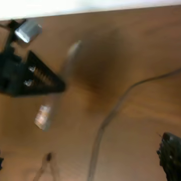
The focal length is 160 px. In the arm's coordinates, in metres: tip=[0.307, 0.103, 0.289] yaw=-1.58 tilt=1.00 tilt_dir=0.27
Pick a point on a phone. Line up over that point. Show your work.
Phone: pixel (45, 115)
Going straight down, the gripper lands at: (131, 172)
Gap right in the image ≈ -0.103 m
Gap up in the image ≈ 0.078 m
Image right, in the arm's axes = (cos(yaw), sin(yaw)) = (cos(-1.58), sin(-1.58)) = (-0.009, -1.000)
Image up, in the arm's axes = (-sin(yaw), cos(yaw)) = (1.000, -0.009)
Move = gap right × image right + gap up × image up = -0.103 × (-0.009, -1.000) + 0.078 × (1.000, -0.009) = (0.079, 0.102) m
Goal = tip + move = (0.307, 0.103) + (0.079, 0.102) = (0.386, 0.205) m
Length of the move = √(0.079² + 0.102²) = 0.129 m
Lined up before the move (within 0.02 m)? 0.129 ≥ 0.02, so no
